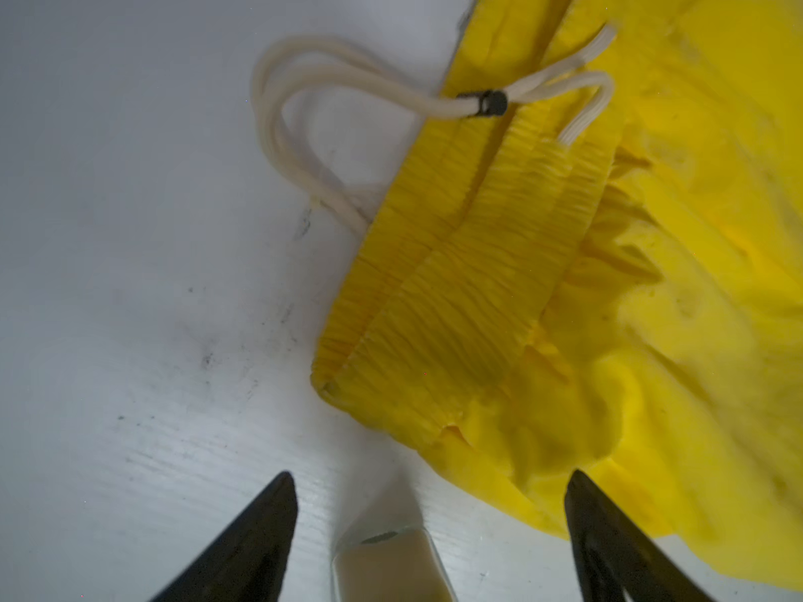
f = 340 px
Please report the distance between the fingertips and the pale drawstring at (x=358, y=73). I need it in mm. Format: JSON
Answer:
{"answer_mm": 141}
